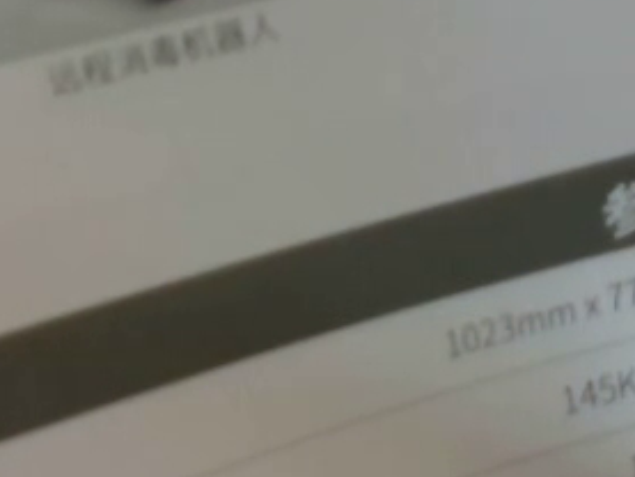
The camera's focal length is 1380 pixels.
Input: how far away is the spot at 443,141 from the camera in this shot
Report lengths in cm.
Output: Roughly 11.1 centimeters.
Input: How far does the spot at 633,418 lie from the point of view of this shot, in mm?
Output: Roughly 118 millimeters.
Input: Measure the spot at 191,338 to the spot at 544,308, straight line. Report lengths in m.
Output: Roughly 0.030 meters.
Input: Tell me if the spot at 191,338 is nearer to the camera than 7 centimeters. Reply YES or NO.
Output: NO.
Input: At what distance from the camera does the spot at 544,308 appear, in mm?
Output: Roughly 115 millimeters.
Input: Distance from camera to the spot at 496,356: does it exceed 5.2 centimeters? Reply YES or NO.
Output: YES.
